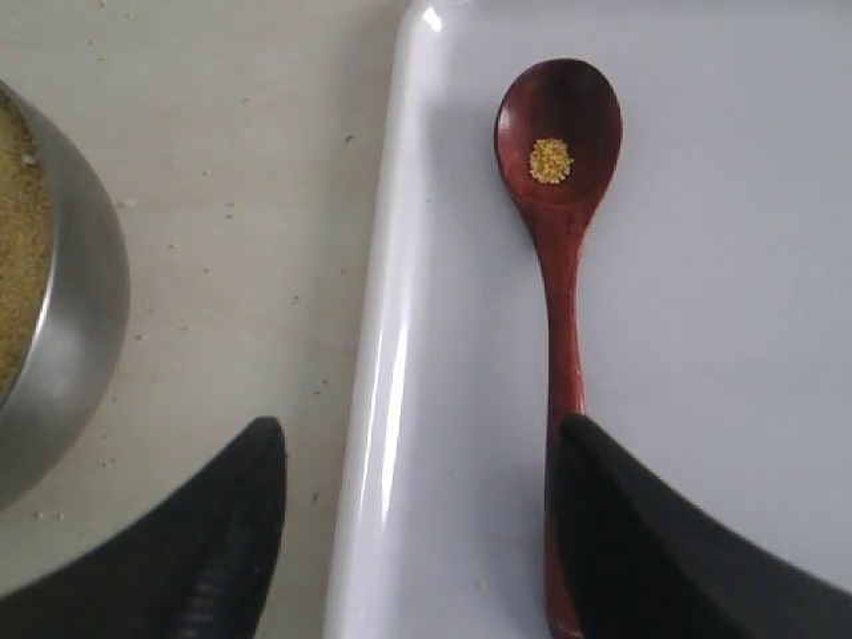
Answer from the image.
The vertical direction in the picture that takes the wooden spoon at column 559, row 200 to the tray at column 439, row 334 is down.
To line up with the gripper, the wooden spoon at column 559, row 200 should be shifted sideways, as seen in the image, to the left.
